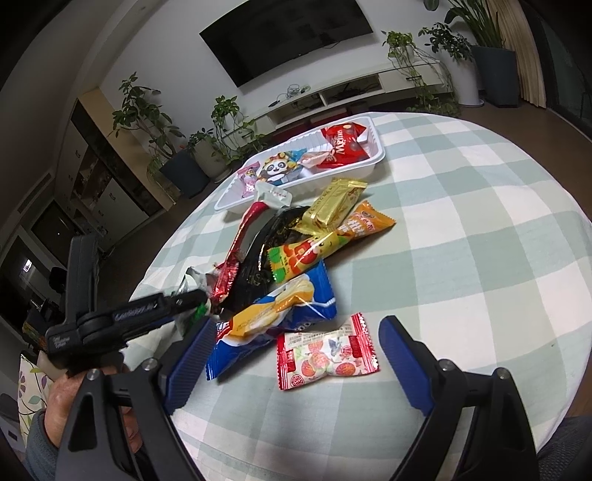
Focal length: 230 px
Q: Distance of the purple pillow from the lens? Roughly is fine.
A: I can't tell, because I don't see any purple pillow.
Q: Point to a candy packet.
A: (327, 353)
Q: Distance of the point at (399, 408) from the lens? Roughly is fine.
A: Roughly 10 cm
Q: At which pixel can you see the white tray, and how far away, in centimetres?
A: (373, 163), 24 cm
